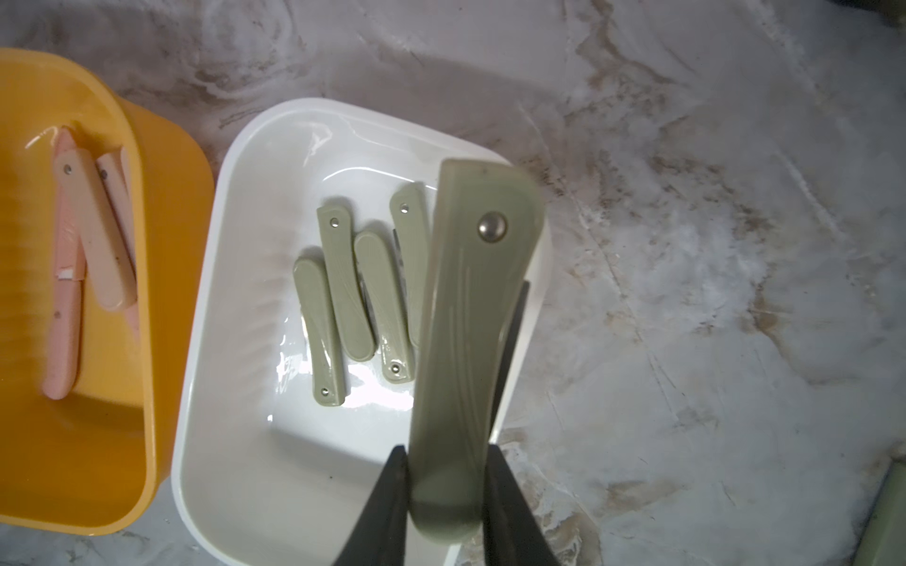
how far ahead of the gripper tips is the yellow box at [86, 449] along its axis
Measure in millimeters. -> 92
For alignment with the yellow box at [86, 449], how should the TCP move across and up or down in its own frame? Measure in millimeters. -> left 264, down 118
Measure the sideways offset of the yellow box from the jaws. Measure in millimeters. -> left 264
